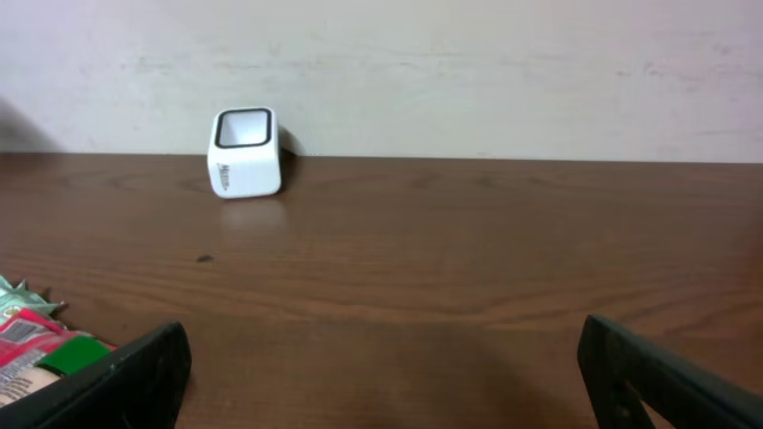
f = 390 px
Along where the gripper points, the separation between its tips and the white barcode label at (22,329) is 6 in.
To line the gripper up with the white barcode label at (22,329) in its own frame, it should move 10 in to the left and 5 in down.
